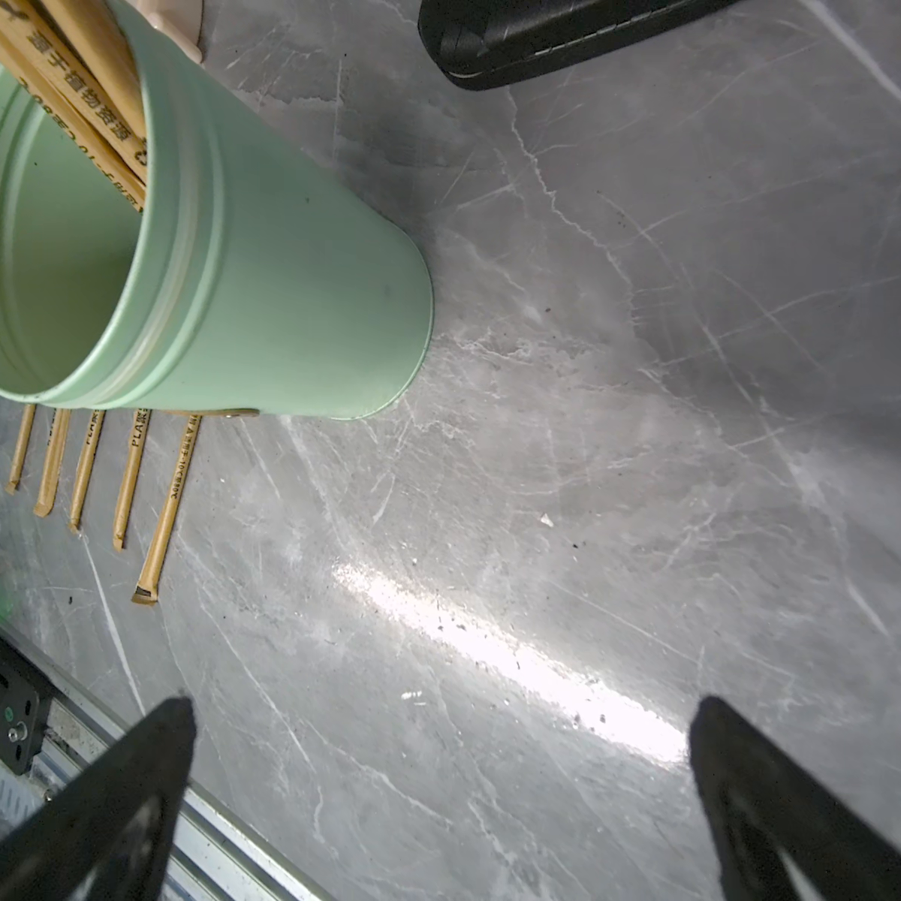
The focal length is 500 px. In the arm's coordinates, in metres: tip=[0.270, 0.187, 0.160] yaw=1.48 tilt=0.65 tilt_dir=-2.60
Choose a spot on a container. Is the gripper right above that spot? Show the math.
Container: pixel (256, 298)
Going straight down, the gripper lands at: (562, 574)
Offset right in the image ~ -0.069 m
Offset up in the image ~ 0.092 m
Image right, in the arm's axes = (cos(yaw), sin(yaw)) = (cos(1.48), sin(1.48)) = (0.091, 0.996)
Image up, in the arm's axes = (-sin(yaw), cos(yaw)) = (-0.996, 0.091)
Move = offset right * image right + offset up * image up = -0.069 * (0.091, 0.996) + 0.092 * (-0.996, 0.091) = (-0.098, -0.060) m
New position = tip + move = (0.270, 0.187) + (-0.098, -0.060) = (0.172, 0.127) m
Length of the move = sqrt((-0.098)**2 + (-0.060)**2) = 0.115 m
Lined up (within 0.02 m)? 0.115 >= 0.02, so no
